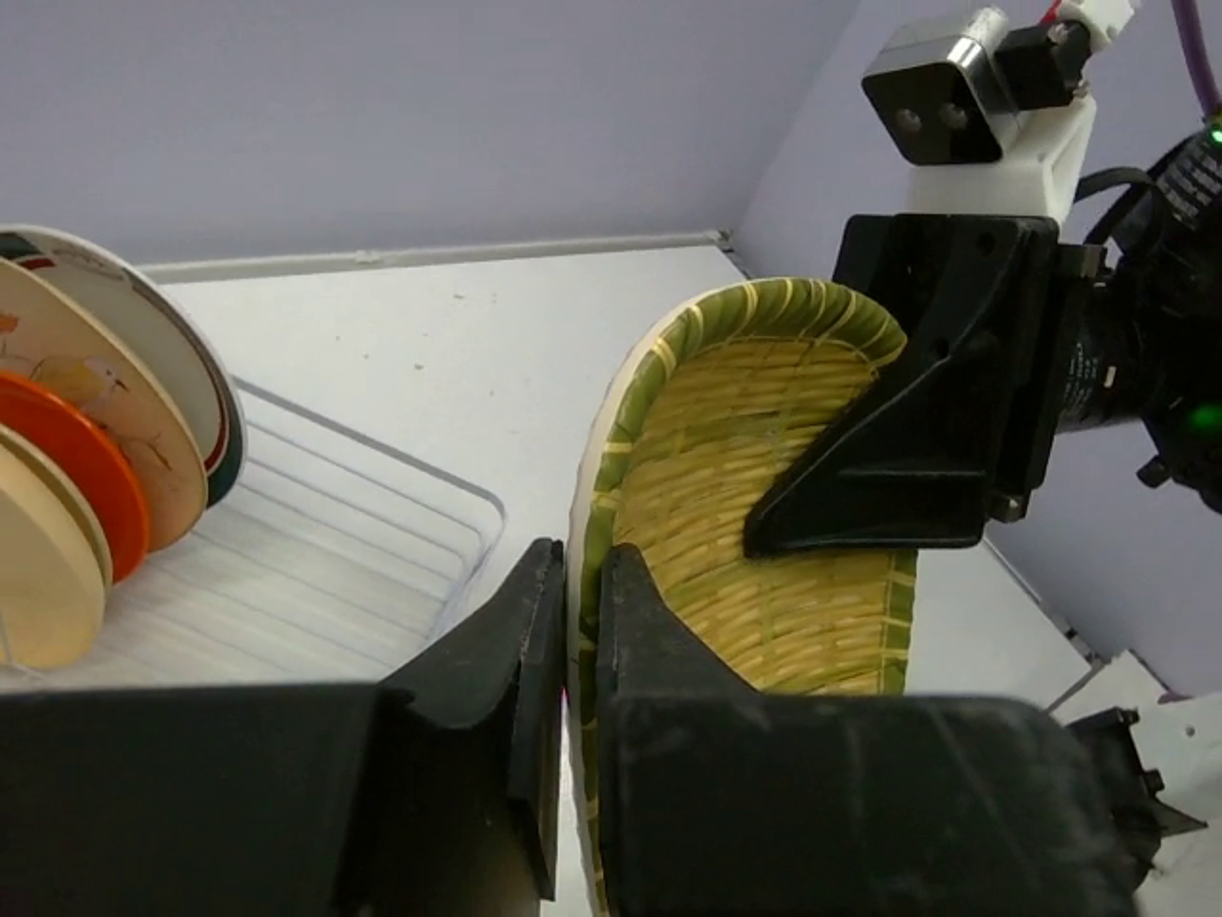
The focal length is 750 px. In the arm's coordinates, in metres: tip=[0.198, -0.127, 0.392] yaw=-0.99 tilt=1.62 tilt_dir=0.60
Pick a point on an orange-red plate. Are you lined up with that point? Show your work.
Orange-red plate: at (41, 415)
Where the gripper would land if lowered vertically: (587, 550)
Offset right in the image ≈ -0.237 m
Offset up in the image ≈ 0.201 m
Image right, in the arm's axes = (cos(yaw), sin(yaw)) = (cos(-0.99), sin(-0.99)) = (0.549, -0.836)
Image up, in the arm's axes = (-sin(yaw), cos(yaw)) = (0.836, 0.549)
Move = offset right · image right + offset up · image up = -0.237 · (0.549, -0.836) + 0.201 · (0.836, 0.549) = (0.038, 0.308) m
Goal = tip + move = (0.198, -0.127) + (0.038, 0.308) = (0.236, 0.181) m
Distance to move = √(0.038² + 0.308²) = 0.310 m
Lined up (within 0.02 m)? 0.310 ≥ 0.02, so no
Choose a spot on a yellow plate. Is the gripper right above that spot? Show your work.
Yellow plate: at (52, 342)
Where the gripper would land if lowered vertically: (587, 550)
Offset right in the image ≈ -0.245 m
Offset up in the image ≈ 0.239 m
Image right, in the arm's axes = (cos(yaw), sin(yaw)) = (cos(-0.99), sin(-0.99)) = (0.549, -0.836)
Image up, in the arm's axes = (-sin(yaw), cos(yaw)) = (0.836, 0.549)
Move = offset right · image right + offset up · image up = -0.245 · (0.549, -0.836) + 0.239 · (0.836, 0.549) = (0.065, 0.336) m
Goal = tip + move = (0.198, -0.127) + (0.065, 0.336) = (0.263, 0.209) m
Distance to move = √(0.065² + 0.336²) = 0.342 m
Lined up (within 0.02 m)? 0.342 ≥ 0.02, so no
